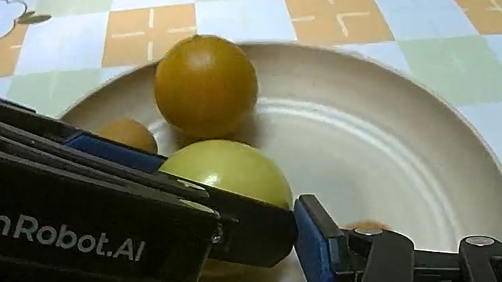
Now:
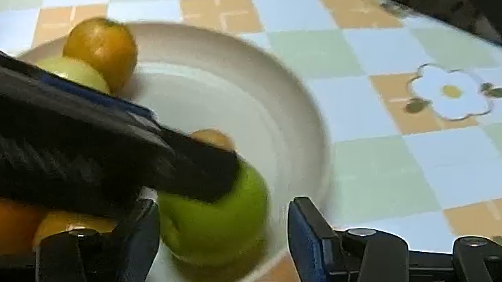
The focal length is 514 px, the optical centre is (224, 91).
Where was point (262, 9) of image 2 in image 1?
[384, 8]
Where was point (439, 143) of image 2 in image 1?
out of view
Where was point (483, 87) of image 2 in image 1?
out of view
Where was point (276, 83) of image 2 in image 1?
[437, 124]
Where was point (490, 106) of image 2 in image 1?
out of view
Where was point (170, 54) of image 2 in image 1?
[291, 80]
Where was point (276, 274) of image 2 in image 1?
out of view
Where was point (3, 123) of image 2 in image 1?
on the gripper
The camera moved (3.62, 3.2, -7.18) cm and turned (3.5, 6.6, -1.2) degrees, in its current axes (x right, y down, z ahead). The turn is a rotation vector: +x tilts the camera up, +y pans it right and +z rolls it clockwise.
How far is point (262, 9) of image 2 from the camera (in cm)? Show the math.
Same point in image 1: (384, 8)
Lens distortion: too large to triangulate
Depth by eye ≈ 38.3 cm
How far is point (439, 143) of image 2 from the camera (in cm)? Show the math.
Same point in image 1: out of view, so can't triangulate
Depth by eye ≈ 27.5 cm
